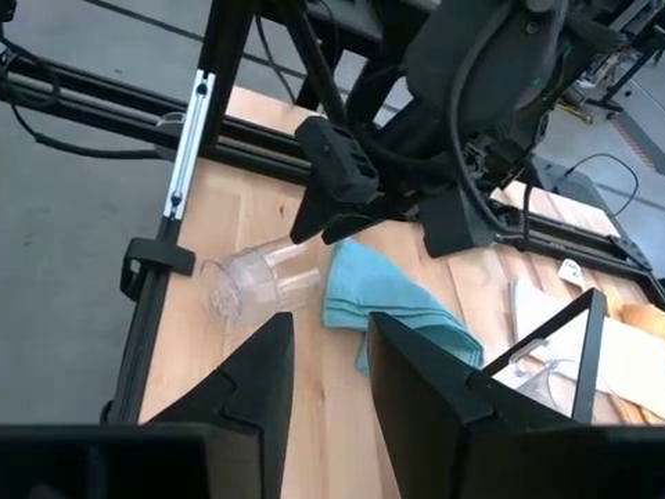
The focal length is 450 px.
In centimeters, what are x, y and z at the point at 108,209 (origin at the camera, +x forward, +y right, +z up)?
(144.2, -74.6, 13.2)

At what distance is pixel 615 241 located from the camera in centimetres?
80.2

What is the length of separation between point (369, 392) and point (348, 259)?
0.476ft

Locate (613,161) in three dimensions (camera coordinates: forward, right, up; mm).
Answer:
(3895, 2295, 723)

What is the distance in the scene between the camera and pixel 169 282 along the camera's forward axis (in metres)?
0.406

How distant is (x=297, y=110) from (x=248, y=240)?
11.75 inches

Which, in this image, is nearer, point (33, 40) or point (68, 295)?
point (68, 295)

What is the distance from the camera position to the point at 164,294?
395 millimetres

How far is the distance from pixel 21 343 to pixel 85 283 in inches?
9.21

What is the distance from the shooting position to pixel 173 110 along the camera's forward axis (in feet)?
1.774

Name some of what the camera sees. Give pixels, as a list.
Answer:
- fallen clear cup (256, 282)

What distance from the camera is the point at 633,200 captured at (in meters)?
3.514

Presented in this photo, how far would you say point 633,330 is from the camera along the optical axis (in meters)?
0.638

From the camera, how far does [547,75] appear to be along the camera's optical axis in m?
0.248

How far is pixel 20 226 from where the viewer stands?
127.4 centimetres

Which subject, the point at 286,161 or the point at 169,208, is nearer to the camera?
the point at 169,208

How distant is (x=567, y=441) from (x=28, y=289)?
1.418m

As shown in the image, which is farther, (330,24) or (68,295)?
(68,295)
